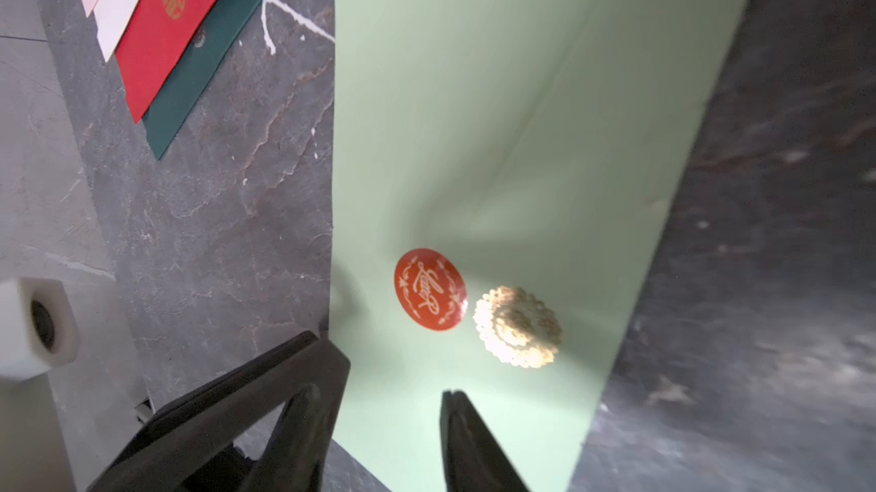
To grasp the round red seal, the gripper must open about 3.0 cm.
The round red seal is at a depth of 12.7 cm.
